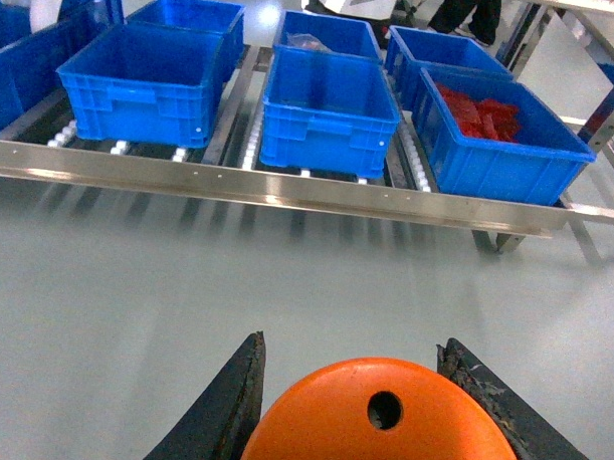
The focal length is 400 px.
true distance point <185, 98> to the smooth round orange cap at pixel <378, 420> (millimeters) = 998
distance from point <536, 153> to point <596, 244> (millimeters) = 797
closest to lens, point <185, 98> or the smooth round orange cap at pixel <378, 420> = smooth round orange cap at pixel <378, 420>
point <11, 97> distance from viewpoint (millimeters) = 993
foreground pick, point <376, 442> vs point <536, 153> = point <376, 442>
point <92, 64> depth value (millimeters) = 1061
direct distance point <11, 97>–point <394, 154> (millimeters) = 985
